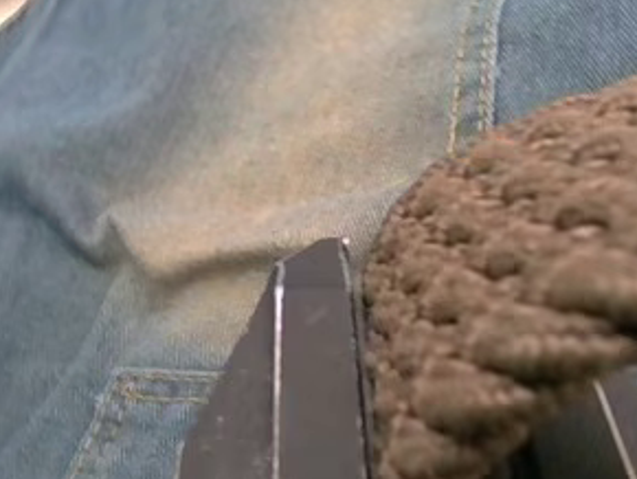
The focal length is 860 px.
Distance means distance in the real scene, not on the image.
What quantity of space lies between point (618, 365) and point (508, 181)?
1.9 cm

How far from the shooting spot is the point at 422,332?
6.4 cm

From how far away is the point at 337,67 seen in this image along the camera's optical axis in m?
0.256

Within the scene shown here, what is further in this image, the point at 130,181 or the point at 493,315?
the point at 130,181

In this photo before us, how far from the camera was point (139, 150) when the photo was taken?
26.4 cm

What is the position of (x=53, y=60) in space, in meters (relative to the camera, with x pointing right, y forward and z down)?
(-0.097, 0.318, -0.066)

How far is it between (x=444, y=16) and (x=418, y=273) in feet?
0.635

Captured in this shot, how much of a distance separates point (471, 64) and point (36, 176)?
13.7 centimetres

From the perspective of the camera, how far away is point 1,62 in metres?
0.349

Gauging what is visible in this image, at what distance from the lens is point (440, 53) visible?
239 mm

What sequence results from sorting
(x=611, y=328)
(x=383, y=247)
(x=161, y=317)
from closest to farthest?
(x=611, y=328) → (x=383, y=247) → (x=161, y=317)

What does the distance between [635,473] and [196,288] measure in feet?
0.558

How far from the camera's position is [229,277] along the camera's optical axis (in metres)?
0.220

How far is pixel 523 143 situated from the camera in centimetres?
7.2

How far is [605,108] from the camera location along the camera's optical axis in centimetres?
6.9

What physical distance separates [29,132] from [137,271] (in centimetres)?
7.8

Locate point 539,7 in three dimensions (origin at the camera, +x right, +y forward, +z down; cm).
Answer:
(5.8, 23.2, -6.1)

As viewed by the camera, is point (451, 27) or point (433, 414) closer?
point (433, 414)

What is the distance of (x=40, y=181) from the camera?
0.267 metres

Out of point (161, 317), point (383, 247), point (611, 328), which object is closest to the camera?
point (611, 328)

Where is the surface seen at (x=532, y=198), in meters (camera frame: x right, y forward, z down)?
(0.016, 0.065, -0.003)

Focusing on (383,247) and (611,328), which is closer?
(611,328)
